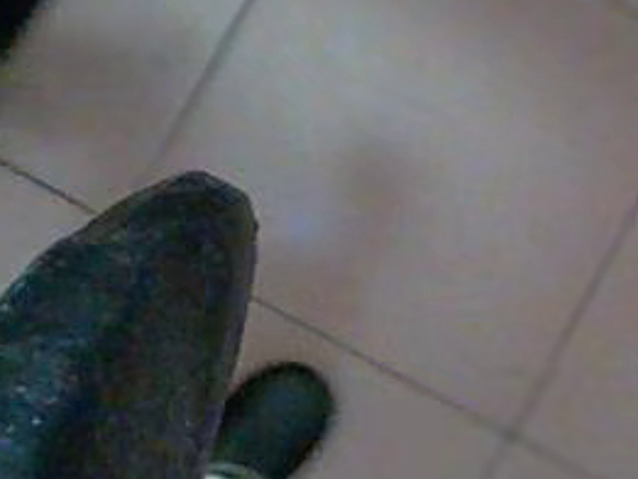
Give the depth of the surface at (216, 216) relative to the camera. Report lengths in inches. 3.8 in.
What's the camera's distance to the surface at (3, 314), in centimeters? 7.3 cm.
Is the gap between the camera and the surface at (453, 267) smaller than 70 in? Yes.
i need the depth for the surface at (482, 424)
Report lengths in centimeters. 69.0 cm.
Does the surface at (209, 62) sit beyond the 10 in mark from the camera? Yes.
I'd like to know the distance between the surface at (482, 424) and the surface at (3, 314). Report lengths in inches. 25.3 in.
